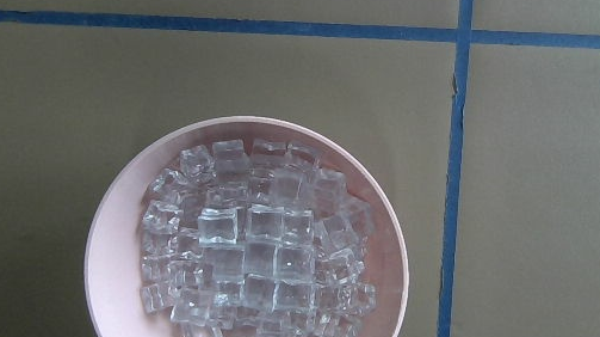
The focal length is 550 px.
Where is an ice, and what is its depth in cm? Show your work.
Pixel: (196, 160)
Edges: (196, 146), (196, 183)
Size in the image = 183 - 146 = 37 px
Real size ≈ 2.6 cm
Distance = focal length · real size / size in the image = 550 · 2.6 / 37 = 38.6 cm
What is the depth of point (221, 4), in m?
0.422
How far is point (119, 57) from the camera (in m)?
0.426
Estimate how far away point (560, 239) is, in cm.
43.9
